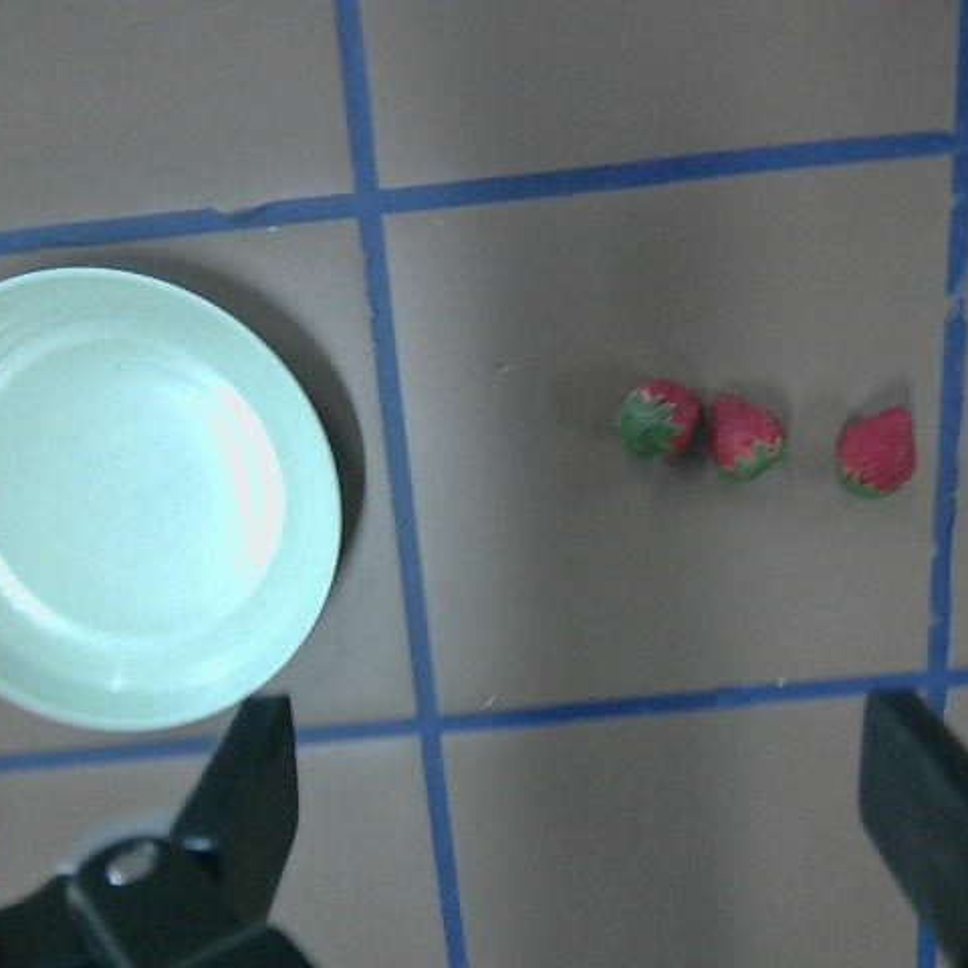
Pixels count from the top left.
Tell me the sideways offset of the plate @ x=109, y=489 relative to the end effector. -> The arm's lateral step to align the jaws with the plate @ x=109, y=489 is 19.1 cm left.
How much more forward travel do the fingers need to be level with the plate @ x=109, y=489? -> The approach-axis offset between the TCP and the plate @ x=109, y=489 is 24.9 cm.
